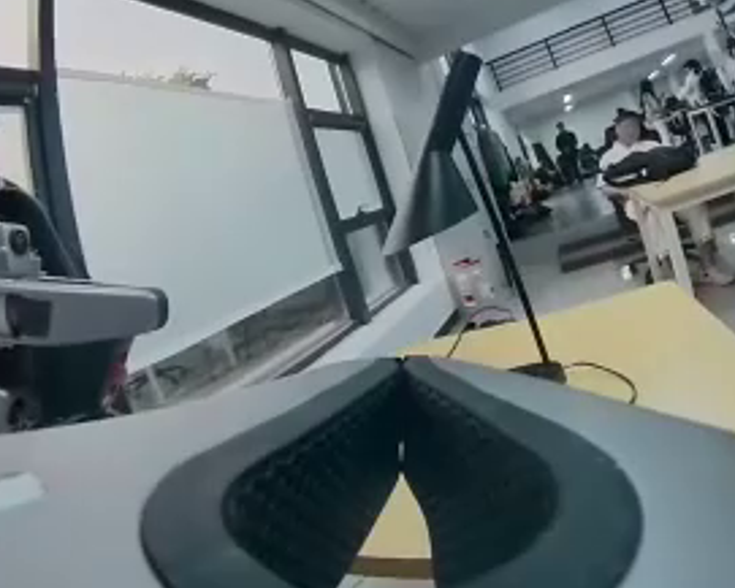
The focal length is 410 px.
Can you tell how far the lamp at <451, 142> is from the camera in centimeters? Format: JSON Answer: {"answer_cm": 53}
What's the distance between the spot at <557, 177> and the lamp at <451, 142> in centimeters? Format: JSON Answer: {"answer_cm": 458}
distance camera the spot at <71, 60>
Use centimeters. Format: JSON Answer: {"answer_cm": 140}
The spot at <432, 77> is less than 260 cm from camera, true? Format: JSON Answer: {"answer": false}
